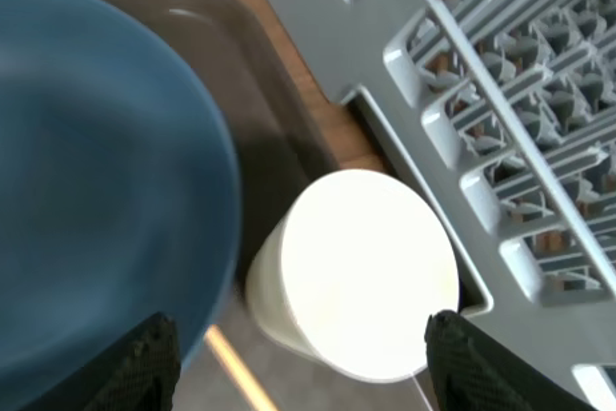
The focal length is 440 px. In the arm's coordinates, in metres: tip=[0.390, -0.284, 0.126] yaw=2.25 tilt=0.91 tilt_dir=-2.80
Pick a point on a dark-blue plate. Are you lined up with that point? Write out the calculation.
Dark-blue plate: pixel (55, 215)
Where the gripper would land if lowered straight down: (194, 345)
Error right in the image ≈ -0.070 m
Error up in the image ≈ 0.055 m
Image right, in the arm's axes = (cos(yaw), sin(yaw)) = (cos(2.25), sin(2.25)) = (-0.628, 0.778)
Image up, in the arm's axes = (-sin(yaw), cos(yaw)) = (-0.778, -0.628)
Move = error right · image right + error up · image up = -0.070 · (-0.628, 0.778) + 0.055 · (-0.778, -0.628) = (0.001, -0.089) m
Goal = tip + move = (0.390, -0.284) + (0.001, -0.089) = (0.391, -0.373) m
Length of the move = √(0.001² + (-0.089)²) = 0.089 m
Lined up (within 0.02 m)? 0.089 ≥ 0.02, so no
